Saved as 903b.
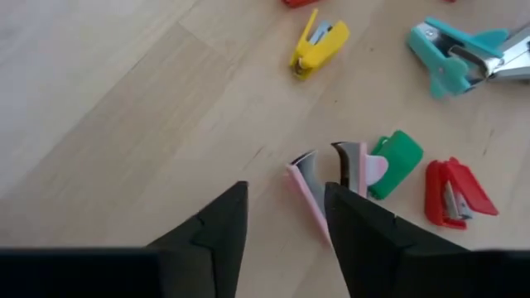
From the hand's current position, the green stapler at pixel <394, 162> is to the right.
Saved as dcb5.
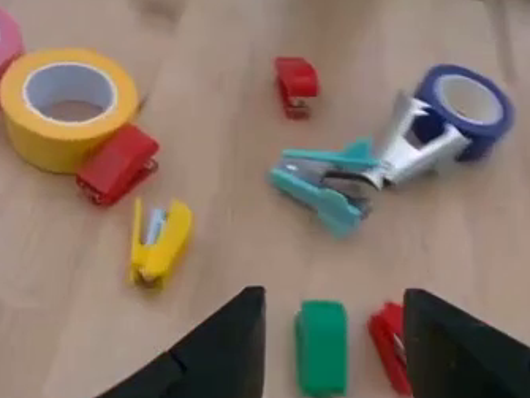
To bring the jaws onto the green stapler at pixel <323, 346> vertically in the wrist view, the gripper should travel 2.5 inches down.
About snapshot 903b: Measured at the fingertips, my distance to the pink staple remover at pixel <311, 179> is 1.5 inches.
